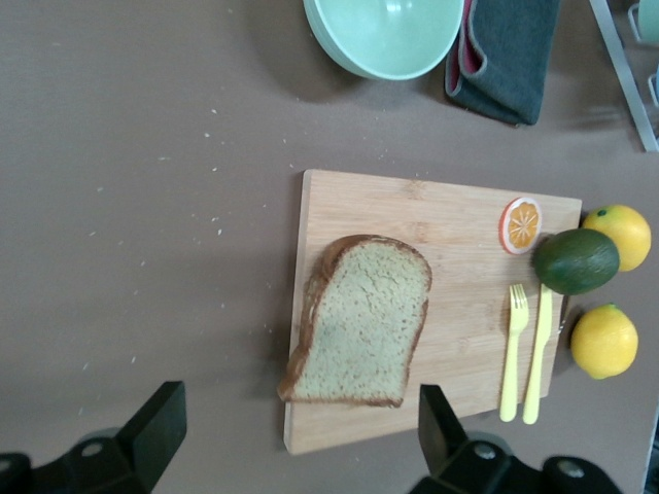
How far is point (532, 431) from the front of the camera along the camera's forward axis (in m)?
0.494

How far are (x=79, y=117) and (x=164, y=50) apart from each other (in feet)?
0.224

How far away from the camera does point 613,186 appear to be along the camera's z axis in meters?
0.482

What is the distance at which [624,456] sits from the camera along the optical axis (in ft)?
1.982

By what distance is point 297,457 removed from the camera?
35.4 centimetres

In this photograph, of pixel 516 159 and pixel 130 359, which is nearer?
pixel 130 359

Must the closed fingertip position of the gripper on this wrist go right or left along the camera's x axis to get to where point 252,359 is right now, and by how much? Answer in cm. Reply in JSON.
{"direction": "left", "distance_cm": 5.3}

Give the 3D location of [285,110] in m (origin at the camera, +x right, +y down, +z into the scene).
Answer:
(-0.035, -0.103, 0.298)

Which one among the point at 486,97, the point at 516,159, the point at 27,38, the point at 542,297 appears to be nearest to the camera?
the point at 27,38

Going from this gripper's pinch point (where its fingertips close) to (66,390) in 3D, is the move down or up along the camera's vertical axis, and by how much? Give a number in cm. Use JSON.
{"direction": "down", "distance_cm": 3.6}

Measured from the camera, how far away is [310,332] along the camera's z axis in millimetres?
302

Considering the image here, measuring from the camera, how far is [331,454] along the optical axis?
0.370m

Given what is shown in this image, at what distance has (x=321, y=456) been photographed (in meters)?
0.366

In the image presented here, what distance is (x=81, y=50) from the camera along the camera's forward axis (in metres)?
0.239

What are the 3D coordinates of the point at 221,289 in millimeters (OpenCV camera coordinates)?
(-83, 31, 300)

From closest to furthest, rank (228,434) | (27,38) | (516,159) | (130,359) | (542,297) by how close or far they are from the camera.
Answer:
(27,38)
(130,359)
(228,434)
(516,159)
(542,297)

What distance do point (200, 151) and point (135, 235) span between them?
0.072 m

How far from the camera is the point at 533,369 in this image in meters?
0.446

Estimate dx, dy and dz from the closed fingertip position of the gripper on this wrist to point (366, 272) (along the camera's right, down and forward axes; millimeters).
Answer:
(37, -41, 151)

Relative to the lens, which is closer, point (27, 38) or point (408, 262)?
point (27, 38)

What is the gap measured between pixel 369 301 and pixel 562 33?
34.4 cm

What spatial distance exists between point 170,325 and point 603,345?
46.3 cm

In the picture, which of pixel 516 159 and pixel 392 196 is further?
pixel 516 159

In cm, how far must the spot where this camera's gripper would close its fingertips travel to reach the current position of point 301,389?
15.0

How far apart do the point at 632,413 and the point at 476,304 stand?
413 mm

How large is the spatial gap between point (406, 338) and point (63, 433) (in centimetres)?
26.3

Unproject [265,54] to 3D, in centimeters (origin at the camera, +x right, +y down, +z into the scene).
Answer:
(-4.8, -14.0, 28.4)
